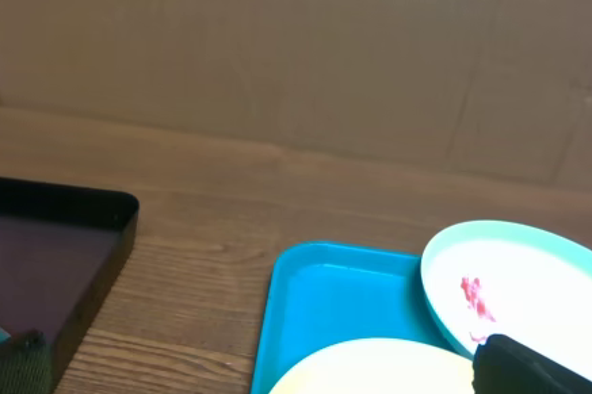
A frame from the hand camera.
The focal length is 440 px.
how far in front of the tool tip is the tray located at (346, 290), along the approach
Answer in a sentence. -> The gripper's remaining advance to be level with the tray located at (346, 290) is 222 mm.
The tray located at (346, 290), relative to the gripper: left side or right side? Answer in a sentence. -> The tray located at (346, 290) is positioned to the gripper's right.
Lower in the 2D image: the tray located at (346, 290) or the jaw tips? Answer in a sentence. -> In the 2D image, the jaw tips appear lower than the tray located at (346, 290).
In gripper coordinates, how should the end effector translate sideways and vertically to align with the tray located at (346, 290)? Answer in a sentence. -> In the gripper's own frame, pointing the fingers straight at the tray located at (346, 290) calls for a shift of 68 mm right and 155 mm down.
